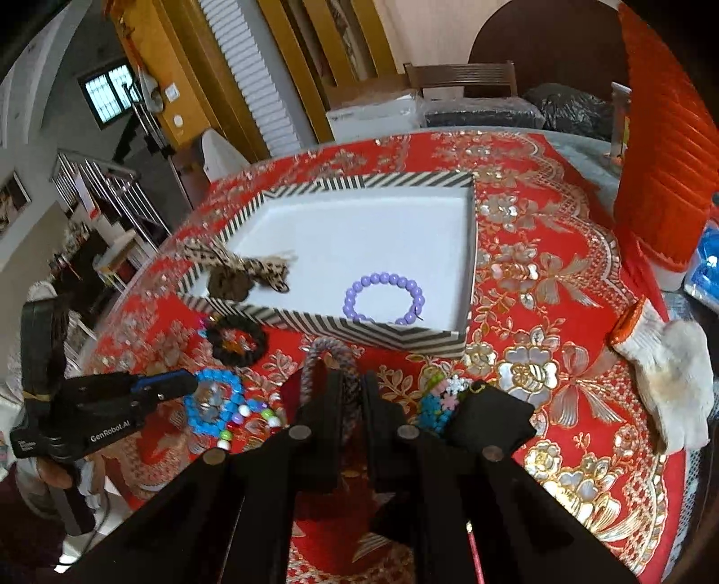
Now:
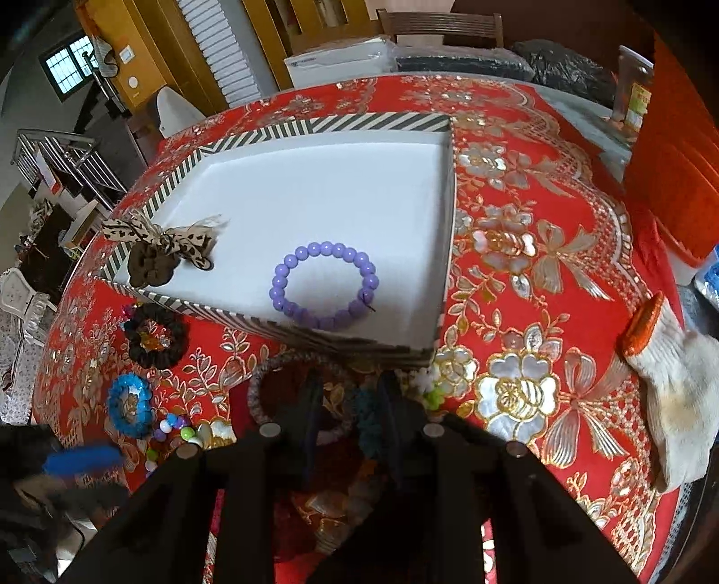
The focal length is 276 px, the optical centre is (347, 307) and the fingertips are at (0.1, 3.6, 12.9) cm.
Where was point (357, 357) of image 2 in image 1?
[414, 348]
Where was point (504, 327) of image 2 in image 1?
[515, 329]
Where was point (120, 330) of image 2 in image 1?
[197, 337]
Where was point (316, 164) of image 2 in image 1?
[368, 214]
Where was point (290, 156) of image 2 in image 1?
[345, 206]
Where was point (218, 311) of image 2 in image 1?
[310, 315]
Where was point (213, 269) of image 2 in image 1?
[289, 292]
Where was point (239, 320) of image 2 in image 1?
[327, 323]
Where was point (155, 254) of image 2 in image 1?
[233, 277]
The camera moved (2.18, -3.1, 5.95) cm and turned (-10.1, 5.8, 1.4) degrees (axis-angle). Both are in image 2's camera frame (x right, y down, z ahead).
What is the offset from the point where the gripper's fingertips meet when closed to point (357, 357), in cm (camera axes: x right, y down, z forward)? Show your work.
Match in image 1: (414, 348)
Lens distortion: small
Corrected for the turn = (414, 348) rotated by (10.1, -5.8, -1.4) degrees = (385, 297)
Disparity in y = 297 - 357 = -60 px
Pixels from centre = 297 - 307 = -10 px
Depth = (focal length * move down - pixels from centre * move ahead) / disparity = (276 * (-3.1) - (-10) * 5.95) / (-60) = (-855.6 - (-59.5)) / (-60) = -796.1 / (-60) = 13.3 cm
Right of the camera = (x - centre x) * depth / focal length = (357 - 347) * 13.3 / 276 = 0.5 cm
Down from the camera = (y - centre y) * depth / focal length = (357 - 307) * 13.3 / 276 = 2.4 cm
From the fingertips = (right, down, depth) - fingertips = (0.5, 2.4, 13.3) - (0.1, 3.6, 12.9) = (0.4, -1.2, 0.4) cm
Between the fingers? maybe
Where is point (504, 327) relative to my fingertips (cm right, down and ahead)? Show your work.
Match in image 1: (515, 329)
Lens distortion: significant, but it mostly cancels in the depth
Corrected for the turn = (515, 329) rotated by (10.1, -5.8, -1.4) degrees = (479, 277)
Disparity in y = 277 - 327 = -50 px
Pixels from centre = 277 - 307 = -30 px
Depth = (focal length * move down - pixels from centre * move ahead) / disparity = (276 * (-3.1) - (-30) * 5.95) / (-50) = (-855.6 - (-178.5)) / (-50) = -677.1 / (-50) = 13.5 cm
Right of the camera: about 8.7 cm
Down from the camera: about 1.1 cm
From the fingertips = (right, down, depth) - fingertips = (8.7, 1.1, 13.5) - (0.1, 3.6, 12.9) = (8.6, -2.5, 0.6) cm
Between the fingers? no
